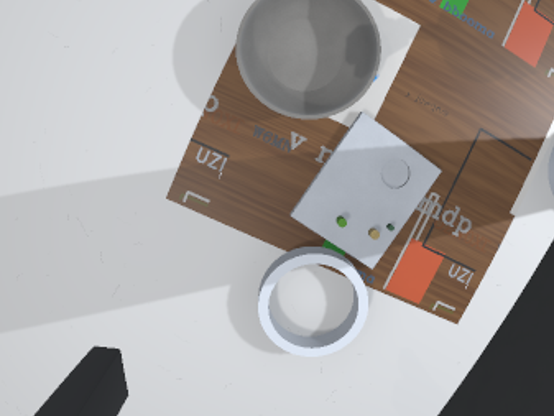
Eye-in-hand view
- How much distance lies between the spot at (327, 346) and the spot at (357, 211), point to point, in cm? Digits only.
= 11.8
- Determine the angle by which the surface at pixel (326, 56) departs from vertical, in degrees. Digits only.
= 90
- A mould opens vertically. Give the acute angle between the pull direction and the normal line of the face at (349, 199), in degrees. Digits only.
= 0
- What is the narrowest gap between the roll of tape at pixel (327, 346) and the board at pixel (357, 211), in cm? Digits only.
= 0.5
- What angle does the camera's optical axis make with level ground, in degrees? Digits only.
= 80
